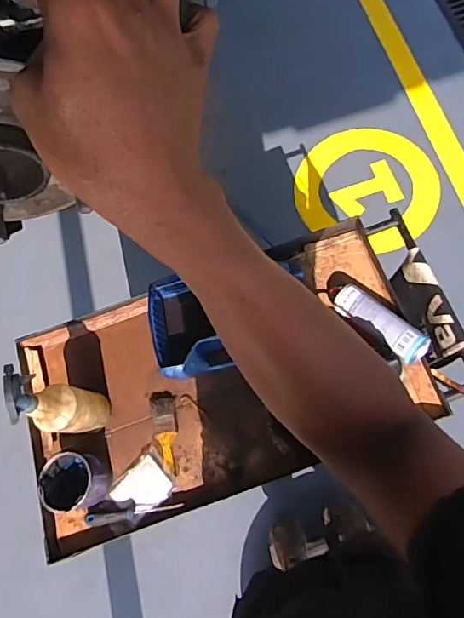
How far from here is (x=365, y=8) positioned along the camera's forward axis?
2185 mm

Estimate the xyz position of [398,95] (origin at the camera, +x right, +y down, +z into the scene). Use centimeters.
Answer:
(73.3, -93.7, 200.0)

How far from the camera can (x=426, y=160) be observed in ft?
6.16

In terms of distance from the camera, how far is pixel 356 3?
220.2 centimetres

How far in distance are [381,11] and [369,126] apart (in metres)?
0.67

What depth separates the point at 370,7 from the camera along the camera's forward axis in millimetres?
2169

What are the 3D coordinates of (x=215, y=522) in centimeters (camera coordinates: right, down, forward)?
(-5.3, 73.7, 170.8)

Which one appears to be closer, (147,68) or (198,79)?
(147,68)

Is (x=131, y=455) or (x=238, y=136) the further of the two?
(x=238, y=136)

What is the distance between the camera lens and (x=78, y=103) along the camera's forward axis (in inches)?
8.42

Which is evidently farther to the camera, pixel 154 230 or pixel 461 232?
pixel 461 232

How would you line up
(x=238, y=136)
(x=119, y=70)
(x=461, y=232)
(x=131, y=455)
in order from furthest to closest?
(x=238, y=136)
(x=461, y=232)
(x=131, y=455)
(x=119, y=70)

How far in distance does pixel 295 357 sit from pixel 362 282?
2.462 ft

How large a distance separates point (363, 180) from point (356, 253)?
104.8 centimetres

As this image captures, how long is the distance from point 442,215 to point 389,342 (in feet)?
4.04

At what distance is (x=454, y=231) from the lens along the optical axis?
6.164ft

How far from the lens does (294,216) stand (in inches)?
77.44

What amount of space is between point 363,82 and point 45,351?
1.77 m

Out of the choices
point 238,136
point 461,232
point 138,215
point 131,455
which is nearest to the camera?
point 138,215

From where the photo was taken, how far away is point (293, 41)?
217.7 cm

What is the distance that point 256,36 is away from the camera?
2.19 meters

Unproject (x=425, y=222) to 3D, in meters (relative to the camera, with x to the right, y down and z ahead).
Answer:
(0.811, -0.363, 1.931)

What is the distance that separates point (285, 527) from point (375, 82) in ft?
5.96
